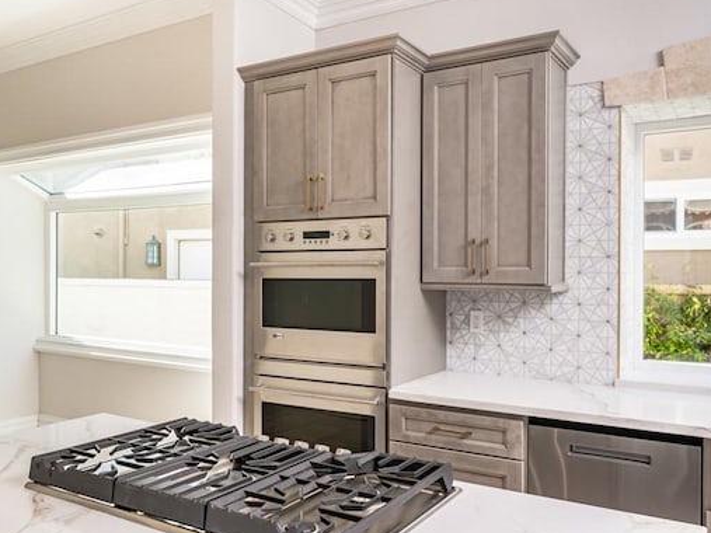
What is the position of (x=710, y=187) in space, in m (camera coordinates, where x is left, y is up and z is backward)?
(-1.49, 0.33, -2.61)

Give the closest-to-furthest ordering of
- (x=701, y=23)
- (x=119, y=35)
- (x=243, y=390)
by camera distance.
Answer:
1. (x=701, y=23)
2. (x=243, y=390)
3. (x=119, y=35)

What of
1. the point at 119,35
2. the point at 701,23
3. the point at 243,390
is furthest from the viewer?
the point at 119,35

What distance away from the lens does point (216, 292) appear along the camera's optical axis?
9.66ft

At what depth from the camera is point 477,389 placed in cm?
251

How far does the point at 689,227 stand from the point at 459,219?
99 centimetres

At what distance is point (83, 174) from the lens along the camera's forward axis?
4.57m

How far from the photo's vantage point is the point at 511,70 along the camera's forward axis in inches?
98.6

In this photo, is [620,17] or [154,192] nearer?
[620,17]

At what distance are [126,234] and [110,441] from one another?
10.2 feet

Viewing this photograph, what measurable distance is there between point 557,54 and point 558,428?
1.46 meters

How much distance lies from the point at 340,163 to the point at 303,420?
111 centimetres

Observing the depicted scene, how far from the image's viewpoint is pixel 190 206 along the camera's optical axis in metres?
4.00

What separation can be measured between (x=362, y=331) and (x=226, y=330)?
690 millimetres

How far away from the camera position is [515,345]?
2824 mm

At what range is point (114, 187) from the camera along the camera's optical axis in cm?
440

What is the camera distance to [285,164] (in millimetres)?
2811

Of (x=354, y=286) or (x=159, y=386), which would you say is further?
(x=159, y=386)

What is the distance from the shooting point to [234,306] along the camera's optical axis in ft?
9.48

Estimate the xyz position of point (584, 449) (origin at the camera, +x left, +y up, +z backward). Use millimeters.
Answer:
(-778, -623, -2112)

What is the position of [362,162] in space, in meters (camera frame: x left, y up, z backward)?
(-0.03, 0.43, -2.60)

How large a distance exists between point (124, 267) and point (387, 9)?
247cm

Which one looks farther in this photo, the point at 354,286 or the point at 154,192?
the point at 154,192
